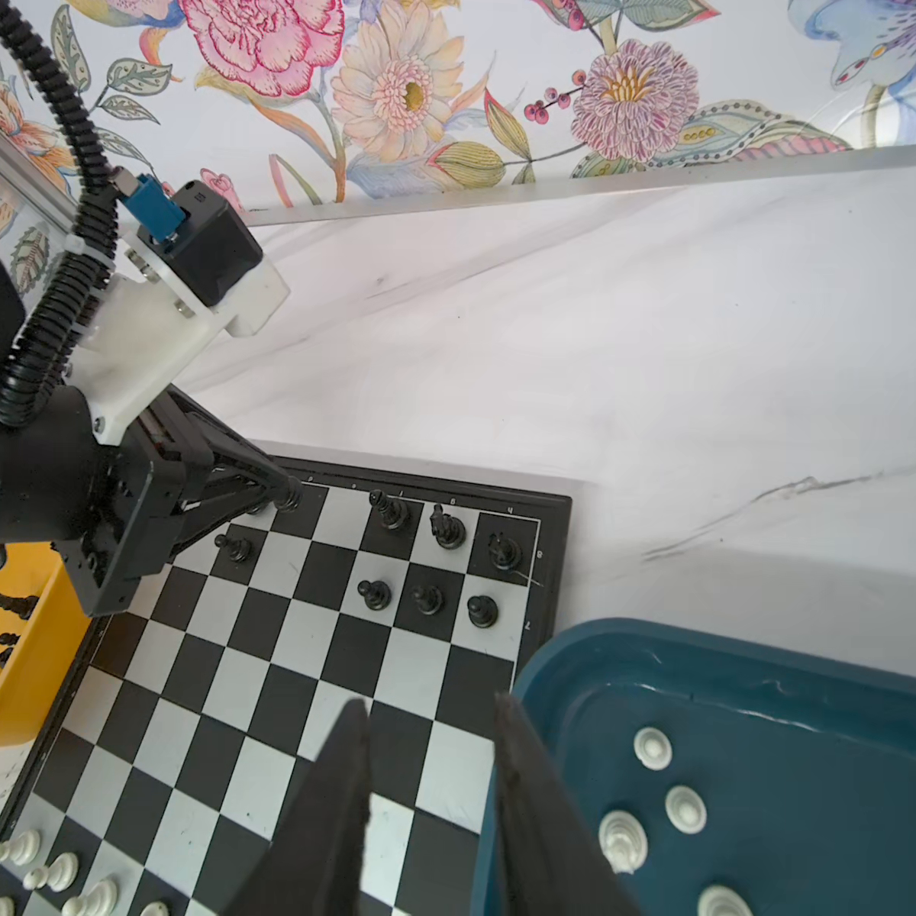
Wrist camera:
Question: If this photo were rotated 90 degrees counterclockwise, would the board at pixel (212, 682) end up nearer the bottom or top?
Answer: Bottom

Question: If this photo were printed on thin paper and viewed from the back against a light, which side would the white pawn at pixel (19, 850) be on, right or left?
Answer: Right

